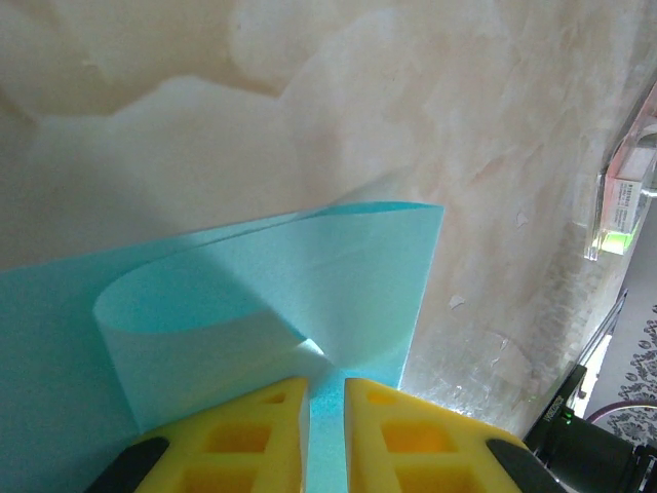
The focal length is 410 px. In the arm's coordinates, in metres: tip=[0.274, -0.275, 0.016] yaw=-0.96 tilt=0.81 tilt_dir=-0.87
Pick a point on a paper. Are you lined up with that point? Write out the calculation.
Paper: pixel (339, 267)
Where the gripper would land if lowered vertically: (315, 390)
Error right in the image: about 0.008 m
Error up in the image: about 0.030 m
Image right, in the arm's axes = (cos(yaw), sin(yaw)) = (cos(-0.96), sin(-0.96)) = (0.574, -0.819)
Image up, in the arm's axes = (-sin(yaw), cos(yaw)) = (0.819, 0.574)
Move = error right * image right + error up * image up = 0.008 * (0.574, -0.819) + 0.030 * (0.819, 0.574) = (0.029, 0.011) m
New position = tip + move = (0.274, -0.275) + (0.029, 0.011) = (0.303, -0.264) m
Length of the move = sqrt(0.029^2 + 0.011^2) = 0.031 m
Lined up (within 0.02 m)? 0.031 >= 0.02, so no
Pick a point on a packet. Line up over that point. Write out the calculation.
Packet: pixel (626, 200)
Where the gripper would land if lowered vertically: (315, 390)
Error right in the image: about 0.273 m
Error up in the image: about -0.002 m
Image right, in the arm's axes = (cos(yaw), sin(yaw)) = (cos(-0.96), sin(-0.96)) = (0.574, -0.819)
Image up, in the arm's axes = (-sin(yaw), cos(yaw)) = (0.819, 0.574)
Move = error right * image right + error up * image up = 0.273 * (0.574, -0.819) + (-0.002) * (0.819, 0.574) = (0.155, -0.225) m
New position = tip + move = (0.274, -0.275) + (0.155, -0.225) = (0.429, -0.500) m
Length of the move = sqrt(0.155^2 + (-0.225)^2) = 0.273 m
Lined up before the move (within 0.02 m)? 0.273 >= 0.02, so no
